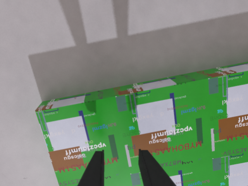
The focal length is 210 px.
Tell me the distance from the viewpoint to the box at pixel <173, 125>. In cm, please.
17.1
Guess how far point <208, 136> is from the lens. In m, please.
0.177
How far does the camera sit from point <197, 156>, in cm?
18.2
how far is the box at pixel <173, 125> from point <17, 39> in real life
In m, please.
0.143
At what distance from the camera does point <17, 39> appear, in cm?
16.0
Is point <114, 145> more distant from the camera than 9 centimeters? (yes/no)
Yes.
